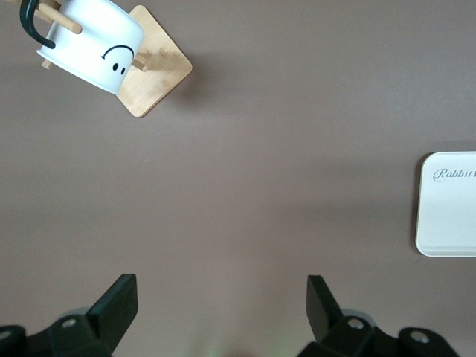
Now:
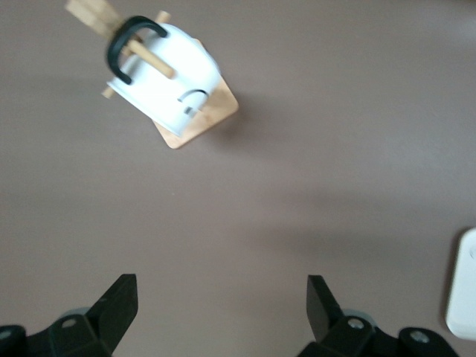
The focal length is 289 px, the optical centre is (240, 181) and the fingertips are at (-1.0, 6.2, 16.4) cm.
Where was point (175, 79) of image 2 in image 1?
[85, 34]
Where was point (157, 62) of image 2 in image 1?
[62, 19]
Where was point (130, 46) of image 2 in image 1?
[40, 9]
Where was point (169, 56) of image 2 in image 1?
[83, 15]
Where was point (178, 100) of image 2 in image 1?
[102, 57]
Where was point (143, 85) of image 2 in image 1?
[67, 47]
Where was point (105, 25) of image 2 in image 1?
out of view
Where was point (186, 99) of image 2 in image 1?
[109, 55]
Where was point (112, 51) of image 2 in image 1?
[25, 16]
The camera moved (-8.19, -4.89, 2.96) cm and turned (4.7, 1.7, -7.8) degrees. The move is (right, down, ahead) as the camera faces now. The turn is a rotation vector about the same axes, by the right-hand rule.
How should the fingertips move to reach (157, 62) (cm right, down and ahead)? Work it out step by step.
Match in image 1: (62, 19)
Lens distortion: small
Without the rotation = (62, 19) rotated by (-4.7, -1.7, 7.8) degrees = (80, 24)
Shift in x = 80 - 157 = -77 px
Pixels from centre = 80 - 240 = -160 px
Depth = (focal length * move right - pixels from centre * move ahead) / shift = (289 * (-8.19) - (-160) * 2.96) / (-77) = (-2366.91 - (-473.6)) / (-77) = -1893.31 / (-77) = 24.6 cm
Right of the camera ≈ -7.2 cm
Down from the camera ≈ -10.3 cm
Offset = (right, down, depth) - fingertips = (-7.2, -10.3, 24.6) - (-1.0, 6.2, 16.4) = (-6.2, -16.5, 8.2) cm
Between the fingers? no
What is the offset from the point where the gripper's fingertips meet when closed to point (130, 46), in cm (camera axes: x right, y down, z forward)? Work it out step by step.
Match in image 1: (40, 9)
Lens distortion: small
Without the rotation = (40, 9) rotated by (-4.7, -1.7, 7.8) degrees = (60, 12)
Shift in x = 60 - 130 = -70 px
Pixels from centre = 60 - 240 = -180 px
Depth = (focal length * move right - pixels from centre * move ahead) / shift = (289 * (-8.19) - (-180) * 2.96) / (-70) = (-2366.91 - (-532.8)) / (-70) = -1834.11 / (-70) = 26.2 cm
Right of the camera = (x - centre x) * depth / focal length = (130 - 240) * 26.2 / 289 = -10.0 cm
Down from the camera = (y - centre y) * depth / focal length = (46 - 181) * 26.2 / 289 = -12.2 cm
Offset = (right, down, depth) - fingertips = (-10.0, -12.2, 26.2) - (-1.0, 6.2, 16.4) = (-9.0, -18.4, 9.8) cm
Between the fingers? no
